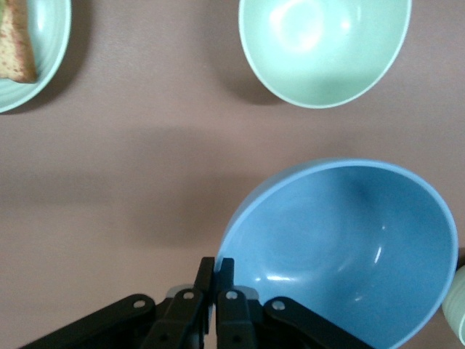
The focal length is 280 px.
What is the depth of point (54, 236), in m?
0.31
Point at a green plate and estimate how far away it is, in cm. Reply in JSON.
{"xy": [49, 14], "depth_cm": 23.2}
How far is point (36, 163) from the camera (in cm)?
28.4
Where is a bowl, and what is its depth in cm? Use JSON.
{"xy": [318, 54], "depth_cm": 26.4}
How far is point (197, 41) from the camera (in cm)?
26.0
